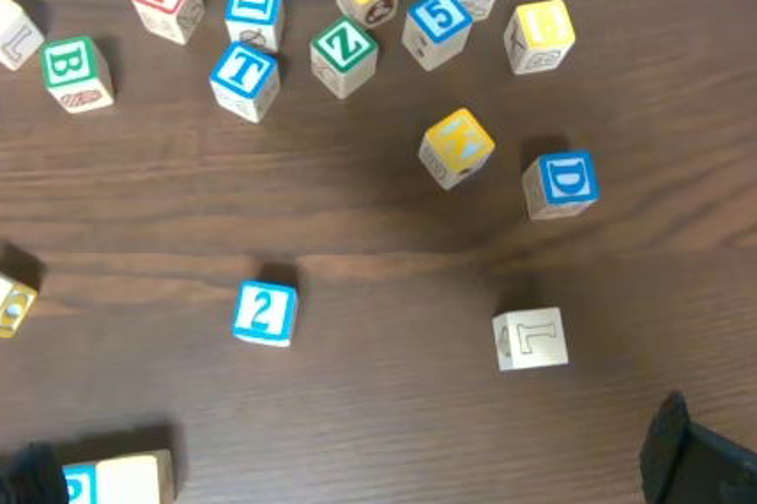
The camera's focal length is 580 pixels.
breadth of the grape-marked cube at (x=244, y=78): 3.7 cm.
the blue-faced cube at (x=437, y=27) - width: 3.9 cm.
true distance the blue-faced cube at (x=437, y=27) to the grape-marked cube at (x=244, y=78): 11.9 cm.
